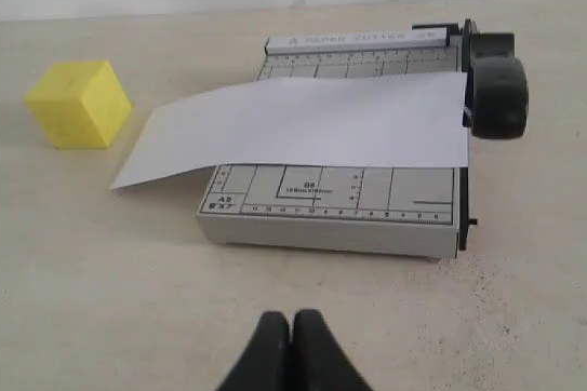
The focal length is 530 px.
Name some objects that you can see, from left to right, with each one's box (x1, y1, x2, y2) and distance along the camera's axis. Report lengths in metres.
yellow cube: [25, 60, 132, 149], 0.477 m
white paper sheet: [112, 72, 468, 188], 0.402 m
paper cutter: [198, 21, 528, 258], 0.344 m

